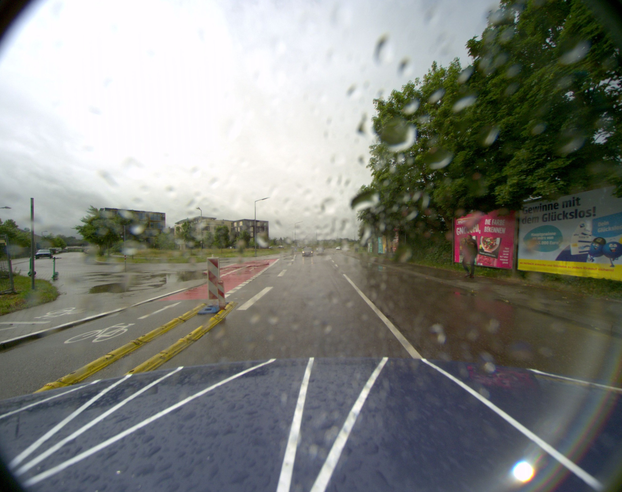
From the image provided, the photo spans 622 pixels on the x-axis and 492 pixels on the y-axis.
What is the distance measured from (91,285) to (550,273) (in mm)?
18569

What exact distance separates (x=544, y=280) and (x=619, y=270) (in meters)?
1.86

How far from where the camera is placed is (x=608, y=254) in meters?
5.80

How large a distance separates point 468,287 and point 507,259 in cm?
260

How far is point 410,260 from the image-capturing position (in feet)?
54.9

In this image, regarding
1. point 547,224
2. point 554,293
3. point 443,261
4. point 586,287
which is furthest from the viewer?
point 443,261

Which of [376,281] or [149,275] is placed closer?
[376,281]

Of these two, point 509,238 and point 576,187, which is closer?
point 576,187

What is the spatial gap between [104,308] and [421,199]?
606 inches

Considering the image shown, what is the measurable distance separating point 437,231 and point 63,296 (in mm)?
20209

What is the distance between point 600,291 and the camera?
5909 mm

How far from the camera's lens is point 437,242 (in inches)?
559

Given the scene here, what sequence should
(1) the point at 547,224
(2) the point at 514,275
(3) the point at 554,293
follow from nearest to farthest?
(3) the point at 554,293, (1) the point at 547,224, (2) the point at 514,275

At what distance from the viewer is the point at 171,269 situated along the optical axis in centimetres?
1673

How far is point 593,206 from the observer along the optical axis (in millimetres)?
6128

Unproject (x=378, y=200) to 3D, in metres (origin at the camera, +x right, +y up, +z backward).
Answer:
(5.28, 3.80, -17.30)

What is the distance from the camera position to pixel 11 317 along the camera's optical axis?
17.5ft

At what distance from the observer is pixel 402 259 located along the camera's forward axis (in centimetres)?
1861

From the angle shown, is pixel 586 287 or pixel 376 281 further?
pixel 376 281

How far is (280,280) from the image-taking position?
10.7 meters

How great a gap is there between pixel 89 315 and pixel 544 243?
1383cm

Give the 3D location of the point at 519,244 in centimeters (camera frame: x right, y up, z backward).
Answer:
(796, 16, -838)

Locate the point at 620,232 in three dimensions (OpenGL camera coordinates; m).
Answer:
(7.86, 0.41, -5.58)
